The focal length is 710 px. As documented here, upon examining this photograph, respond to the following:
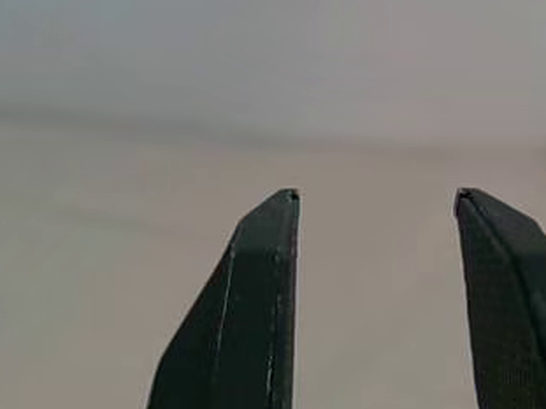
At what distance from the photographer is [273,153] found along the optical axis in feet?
2.904

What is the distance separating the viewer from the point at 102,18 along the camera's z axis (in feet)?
2.728

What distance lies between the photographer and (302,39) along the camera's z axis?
2.796 ft

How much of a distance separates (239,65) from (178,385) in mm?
815

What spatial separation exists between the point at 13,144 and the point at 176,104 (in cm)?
19.7

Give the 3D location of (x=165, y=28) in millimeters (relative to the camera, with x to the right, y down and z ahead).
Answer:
(-127, -210, 840)

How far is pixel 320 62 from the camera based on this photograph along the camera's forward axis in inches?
34.24

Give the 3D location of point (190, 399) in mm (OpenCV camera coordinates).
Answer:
(-8, 19, 73)

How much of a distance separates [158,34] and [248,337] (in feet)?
2.647

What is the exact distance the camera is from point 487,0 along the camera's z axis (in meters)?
0.838

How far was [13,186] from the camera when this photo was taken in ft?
2.601

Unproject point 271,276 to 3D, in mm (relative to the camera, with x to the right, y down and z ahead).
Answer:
(0, 8, 84)

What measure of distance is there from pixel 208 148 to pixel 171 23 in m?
0.158

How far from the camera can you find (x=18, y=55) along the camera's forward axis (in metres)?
0.853

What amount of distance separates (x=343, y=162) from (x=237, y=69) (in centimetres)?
17.5

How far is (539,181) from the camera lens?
0.898 meters

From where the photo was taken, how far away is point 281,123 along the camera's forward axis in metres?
0.912
